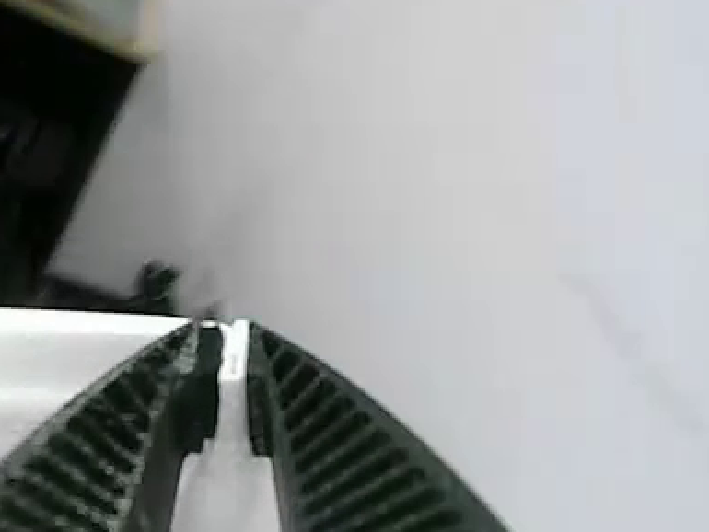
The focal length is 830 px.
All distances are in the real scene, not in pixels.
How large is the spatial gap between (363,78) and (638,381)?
2.024 feet

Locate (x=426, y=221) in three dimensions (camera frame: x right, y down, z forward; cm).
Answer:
(7.7, -4.8, 91.8)

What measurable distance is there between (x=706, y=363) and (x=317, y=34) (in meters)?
0.85

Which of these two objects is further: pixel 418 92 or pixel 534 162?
pixel 418 92

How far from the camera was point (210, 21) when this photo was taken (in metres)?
1.53

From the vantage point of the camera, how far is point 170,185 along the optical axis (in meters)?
1.65

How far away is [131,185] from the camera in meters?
1.62

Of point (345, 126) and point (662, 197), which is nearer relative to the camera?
point (662, 197)

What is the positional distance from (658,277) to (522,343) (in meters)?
0.15

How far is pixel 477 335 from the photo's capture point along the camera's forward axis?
31.67 inches

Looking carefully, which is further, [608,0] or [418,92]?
[418,92]

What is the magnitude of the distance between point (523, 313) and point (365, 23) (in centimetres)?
55.1

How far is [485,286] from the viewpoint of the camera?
2.646 feet

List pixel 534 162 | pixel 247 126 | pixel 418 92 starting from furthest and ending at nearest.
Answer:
1. pixel 247 126
2. pixel 418 92
3. pixel 534 162

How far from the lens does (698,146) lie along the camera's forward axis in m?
0.62

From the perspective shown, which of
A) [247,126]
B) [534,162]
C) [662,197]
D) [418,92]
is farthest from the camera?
[247,126]

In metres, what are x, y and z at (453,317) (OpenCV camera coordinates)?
(0.097, 0.051, 0.843)

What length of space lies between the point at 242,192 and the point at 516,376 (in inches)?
31.05

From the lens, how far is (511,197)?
2.611 ft

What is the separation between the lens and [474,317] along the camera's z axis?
812 millimetres

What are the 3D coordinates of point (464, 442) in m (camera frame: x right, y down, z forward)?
(0.100, 0.162, 0.786)

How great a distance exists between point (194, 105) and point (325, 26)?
0.43m

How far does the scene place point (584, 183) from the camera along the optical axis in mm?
714
